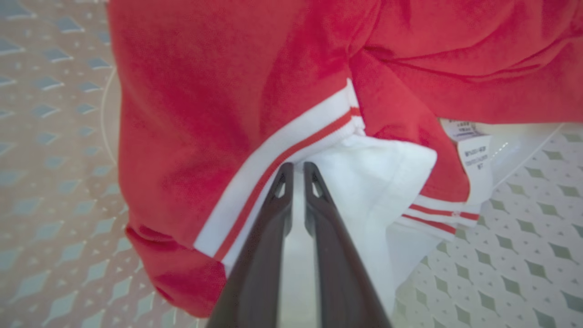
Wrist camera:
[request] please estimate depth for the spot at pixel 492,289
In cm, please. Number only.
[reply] 9.2
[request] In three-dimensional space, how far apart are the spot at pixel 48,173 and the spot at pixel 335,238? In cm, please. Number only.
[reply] 11.3
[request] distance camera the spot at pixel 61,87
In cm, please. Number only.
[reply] 7.8
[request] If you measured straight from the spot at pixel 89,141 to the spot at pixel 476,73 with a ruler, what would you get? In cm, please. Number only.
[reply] 17.4
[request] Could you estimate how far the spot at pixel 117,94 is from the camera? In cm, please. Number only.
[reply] 9.8
